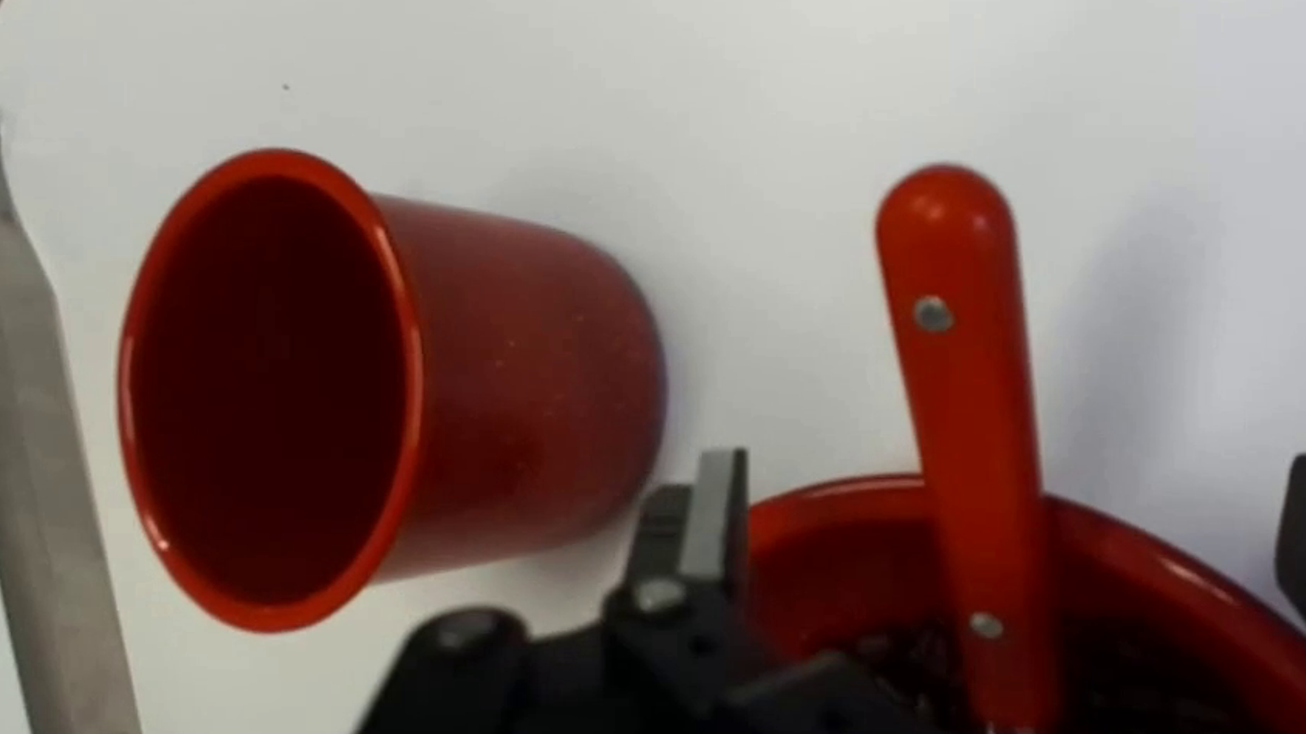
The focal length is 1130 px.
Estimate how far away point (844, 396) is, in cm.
24.5
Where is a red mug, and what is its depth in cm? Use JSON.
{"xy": [453, 339], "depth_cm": 20.9}
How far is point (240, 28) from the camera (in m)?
0.351
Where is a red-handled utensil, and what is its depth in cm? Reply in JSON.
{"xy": [948, 251], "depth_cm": 13.6}
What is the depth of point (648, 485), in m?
0.273
